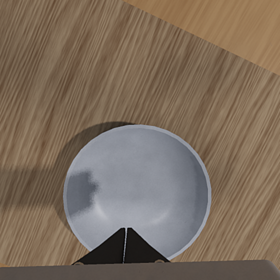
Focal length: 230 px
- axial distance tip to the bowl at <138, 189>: 0.084 m
